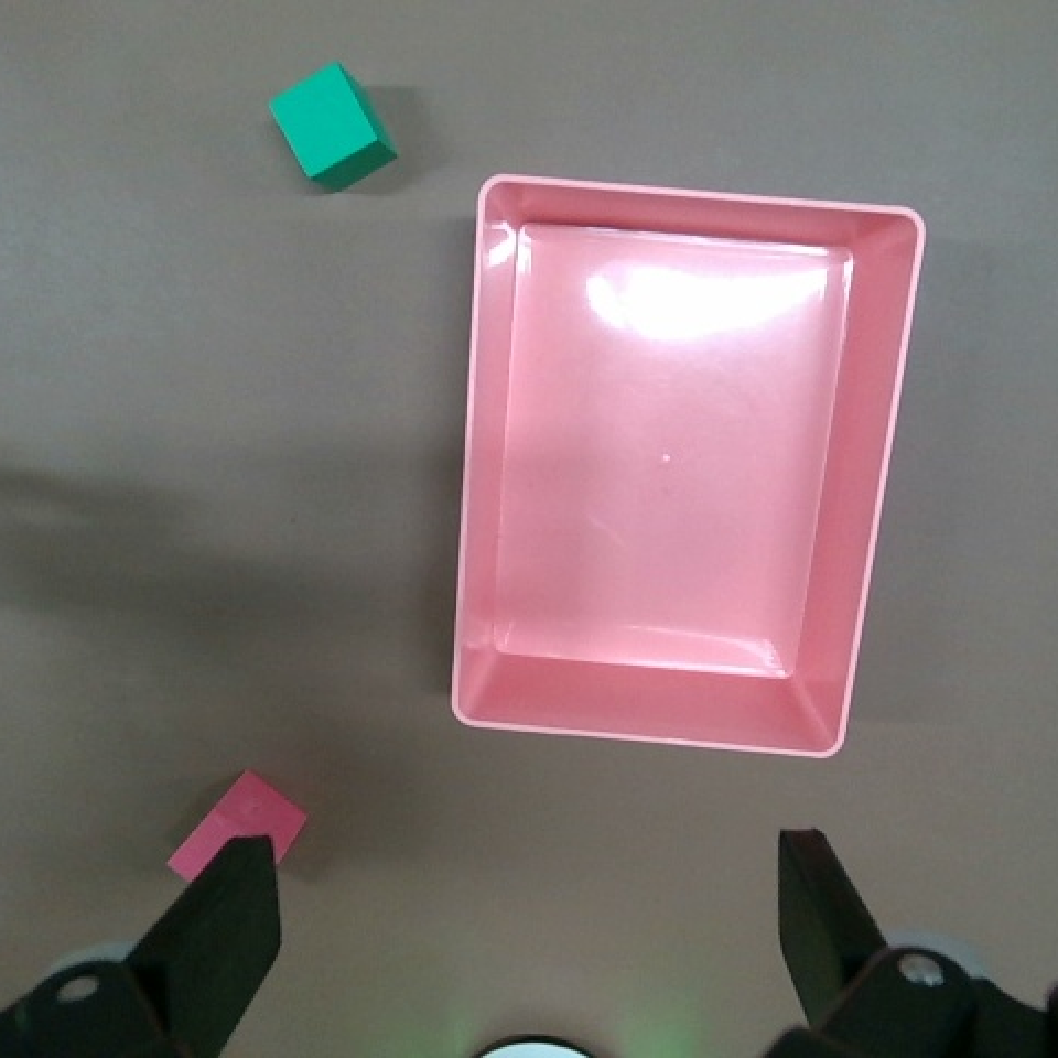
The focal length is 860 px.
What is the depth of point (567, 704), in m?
0.56
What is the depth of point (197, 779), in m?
0.66
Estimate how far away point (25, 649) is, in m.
0.64
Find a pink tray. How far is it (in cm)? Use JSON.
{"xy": [691, 353], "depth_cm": 56.8}
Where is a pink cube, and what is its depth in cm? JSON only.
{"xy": [250, 810], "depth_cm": 62.4}
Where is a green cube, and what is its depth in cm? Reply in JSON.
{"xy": [338, 137], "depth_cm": 50.1}
